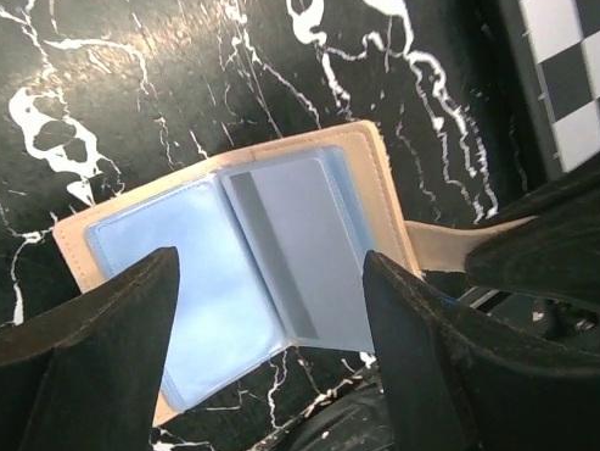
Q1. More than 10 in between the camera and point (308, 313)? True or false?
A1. false

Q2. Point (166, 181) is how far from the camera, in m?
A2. I'd estimate 0.207 m.

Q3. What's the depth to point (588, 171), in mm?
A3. Approximately 133 mm.

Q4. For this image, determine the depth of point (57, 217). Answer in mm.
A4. It's 196 mm away.

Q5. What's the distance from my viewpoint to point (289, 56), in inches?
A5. Somewhere near 8.9 in.

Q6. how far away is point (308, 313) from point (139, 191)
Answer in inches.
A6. Approximately 3.7 in.

